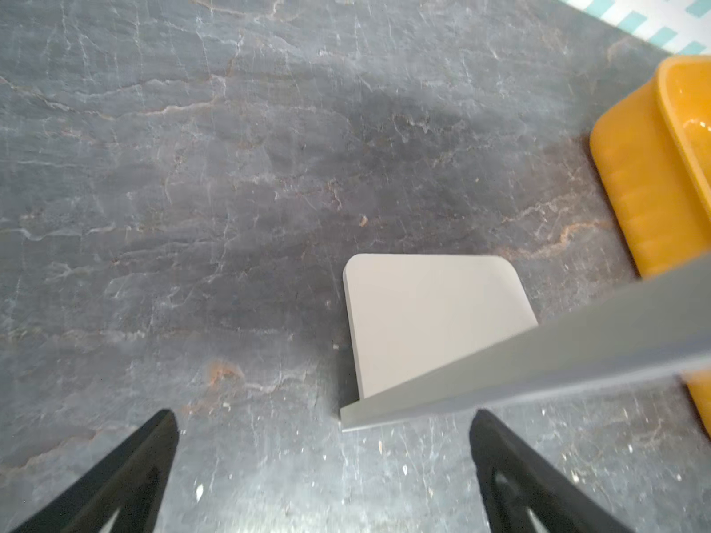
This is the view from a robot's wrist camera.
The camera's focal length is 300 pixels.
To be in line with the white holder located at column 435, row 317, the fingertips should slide 8.6 cm right.
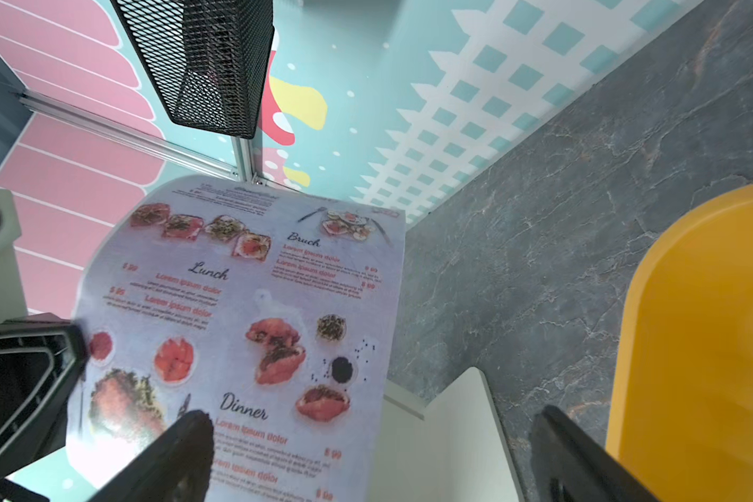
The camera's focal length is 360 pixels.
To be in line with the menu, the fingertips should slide 4.9 cm left.
